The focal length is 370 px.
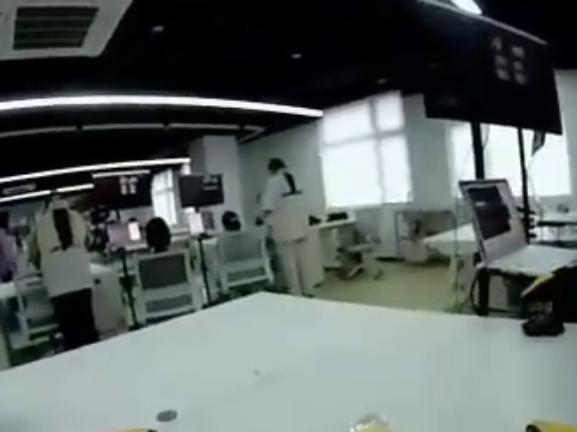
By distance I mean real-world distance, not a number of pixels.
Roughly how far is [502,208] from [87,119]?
5.413 metres

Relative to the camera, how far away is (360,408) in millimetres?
516

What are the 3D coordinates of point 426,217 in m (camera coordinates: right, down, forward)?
(1.873, 0.001, 4.876)

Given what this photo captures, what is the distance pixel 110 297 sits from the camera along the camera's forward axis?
285.2cm

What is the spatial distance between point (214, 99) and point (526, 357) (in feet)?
15.436

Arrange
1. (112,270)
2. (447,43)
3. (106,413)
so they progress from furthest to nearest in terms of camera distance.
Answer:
1. (112,270)
2. (447,43)
3. (106,413)

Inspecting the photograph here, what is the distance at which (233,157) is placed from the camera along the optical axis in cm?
689.2

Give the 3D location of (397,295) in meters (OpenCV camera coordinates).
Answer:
(1.122, 0.813, 3.671)

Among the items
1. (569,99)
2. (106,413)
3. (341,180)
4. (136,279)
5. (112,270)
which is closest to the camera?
(106,413)

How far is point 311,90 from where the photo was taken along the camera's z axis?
5338mm

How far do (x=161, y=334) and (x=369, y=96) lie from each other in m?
5.313

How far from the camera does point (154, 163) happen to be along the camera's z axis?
6539 millimetres

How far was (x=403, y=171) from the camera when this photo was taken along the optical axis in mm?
5188

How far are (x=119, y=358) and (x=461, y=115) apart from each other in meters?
1.074

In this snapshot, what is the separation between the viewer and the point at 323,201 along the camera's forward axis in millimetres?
6186

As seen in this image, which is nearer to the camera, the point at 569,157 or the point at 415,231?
the point at 569,157

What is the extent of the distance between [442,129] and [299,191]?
2314 millimetres

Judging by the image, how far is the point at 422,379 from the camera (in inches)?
22.35

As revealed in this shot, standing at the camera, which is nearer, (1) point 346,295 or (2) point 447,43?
(2) point 447,43

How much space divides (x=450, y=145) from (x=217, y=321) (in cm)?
449.2

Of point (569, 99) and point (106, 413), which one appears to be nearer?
point (106, 413)

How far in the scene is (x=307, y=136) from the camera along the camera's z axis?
6.398 m

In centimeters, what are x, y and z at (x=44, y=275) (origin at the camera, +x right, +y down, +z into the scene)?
(-175.0, 35.7, 222.3)
